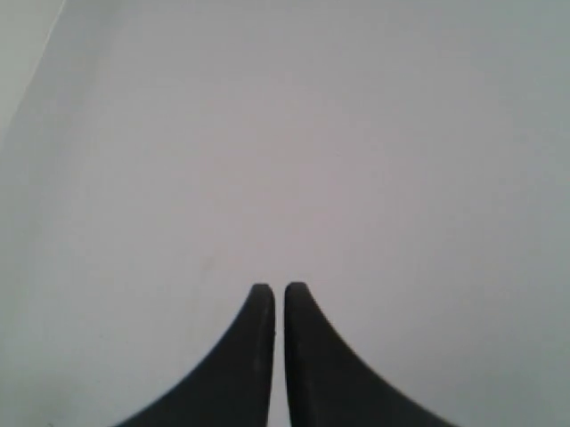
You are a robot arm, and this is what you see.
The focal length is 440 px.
Query: distance from the spot at pixel (235, 25) to the spot at pixel (252, 407)?
1: 24.9 cm
2: 13.5 cm
3: 45.8 cm
4: 84.4 cm
Result: 3
Query: What depth does the camera see the spot at pixel (333, 373) at?
1: 4.1 cm
2: 23.1 cm
3: 7.4 cm
4: 13.0 cm
Result: 3
Query: Range to the spot at pixel (449, 26)?
1: 19.6 cm
2: 92.2 cm
3: 42.5 cm
Result: 3
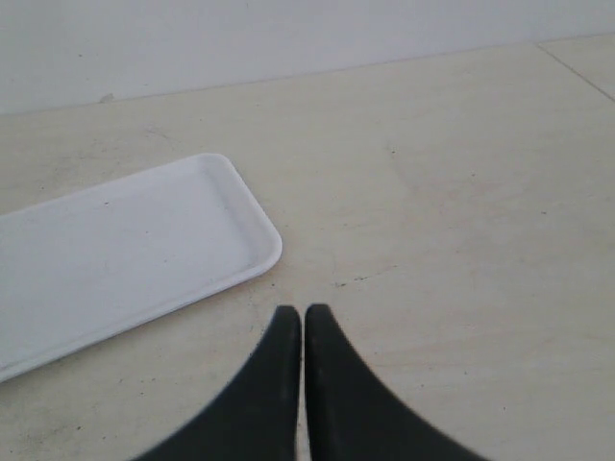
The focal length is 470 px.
Query: distance from the spot at pixel (330, 254) to the spot at pixel (15, 59)?
1: 50.9 cm
2: 108.0 cm
Result: 1
Query: What depth does the camera see the spot at pixel (110, 229) at?
1: 20.9 cm
2: 42.1 cm
Result: 2
Query: Range to the spot at pixel (15, 59)?
1: 86.0 cm
2: 60.7 cm
Result: 2
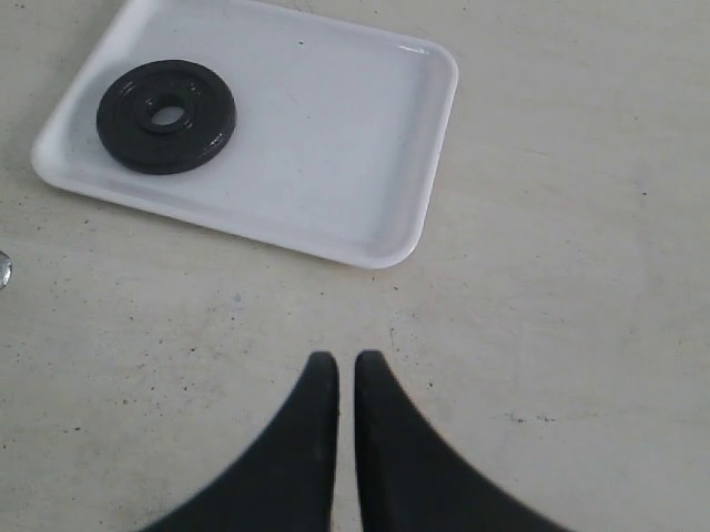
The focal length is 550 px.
Query: distance from the spot at pixel (269, 93) to the spot at pixel (226, 228)?
1: 7.0 cm
2: 11.4 cm
3: 2.6 cm
4: 4.3 cm
Result: 2
Query: What depth does the camera see the spot at pixel (165, 338) at?
1: 55.3 cm
2: 31.7 cm
Result: 2
Query: Range to the spot at pixel (120, 451)?
1: 95.5 cm
2: 173.3 cm
3: 52.6 cm
4: 29.0 cm
Result: 4
